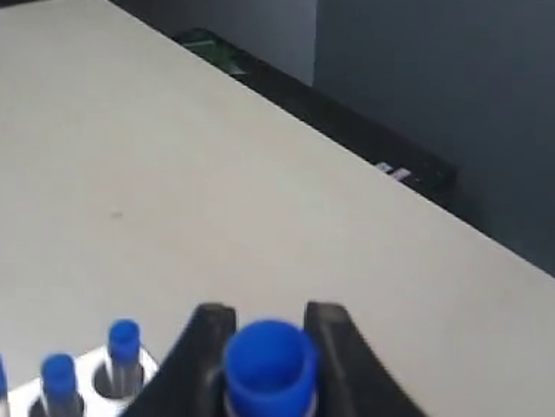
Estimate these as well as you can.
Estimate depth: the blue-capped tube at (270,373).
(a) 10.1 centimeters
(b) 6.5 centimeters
(a)
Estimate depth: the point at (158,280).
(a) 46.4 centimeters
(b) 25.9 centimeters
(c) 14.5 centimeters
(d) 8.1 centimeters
(a)
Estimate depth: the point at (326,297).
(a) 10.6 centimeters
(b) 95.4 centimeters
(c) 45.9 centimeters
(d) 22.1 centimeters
(c)
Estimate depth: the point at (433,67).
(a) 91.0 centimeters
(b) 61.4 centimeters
(a)
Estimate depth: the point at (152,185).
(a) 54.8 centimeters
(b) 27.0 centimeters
(a)
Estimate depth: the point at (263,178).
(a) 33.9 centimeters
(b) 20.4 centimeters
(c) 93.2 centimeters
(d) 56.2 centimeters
(d)
